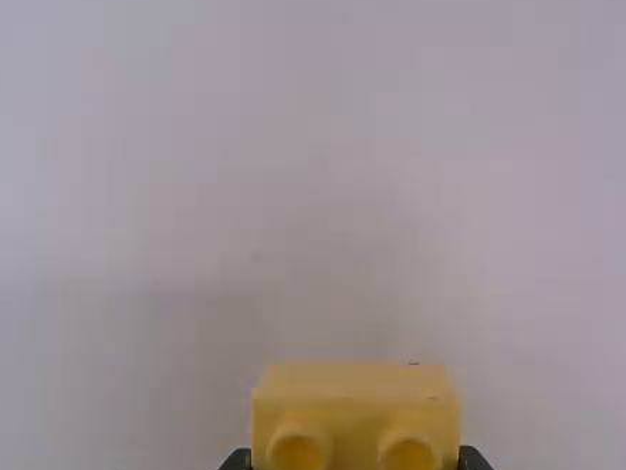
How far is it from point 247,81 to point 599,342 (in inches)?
4.39

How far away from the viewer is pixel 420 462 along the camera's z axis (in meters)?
0.082

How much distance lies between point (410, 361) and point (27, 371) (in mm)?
100

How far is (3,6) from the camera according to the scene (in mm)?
147

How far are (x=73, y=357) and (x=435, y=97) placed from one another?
114 millimetres

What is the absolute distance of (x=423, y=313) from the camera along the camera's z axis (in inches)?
5.48

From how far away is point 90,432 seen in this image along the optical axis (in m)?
0.144

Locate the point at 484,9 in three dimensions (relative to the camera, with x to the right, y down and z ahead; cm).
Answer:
(4.3, -5.6, 14.0)

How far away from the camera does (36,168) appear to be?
0.479ft

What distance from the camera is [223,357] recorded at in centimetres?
14.2

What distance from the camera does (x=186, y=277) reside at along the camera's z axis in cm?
14.3

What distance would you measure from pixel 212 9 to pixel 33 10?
45 millimetres

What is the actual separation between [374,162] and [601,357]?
0.077 m

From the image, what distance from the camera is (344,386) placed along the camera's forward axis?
0.093m

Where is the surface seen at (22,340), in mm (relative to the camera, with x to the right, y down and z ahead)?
(-75, 27, 146)

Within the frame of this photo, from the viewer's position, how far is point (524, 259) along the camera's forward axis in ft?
0.452

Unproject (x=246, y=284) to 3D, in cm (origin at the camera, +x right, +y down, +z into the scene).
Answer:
(-1.7, 1.3, 14.2)

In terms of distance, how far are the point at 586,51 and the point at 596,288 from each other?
0.059 metres
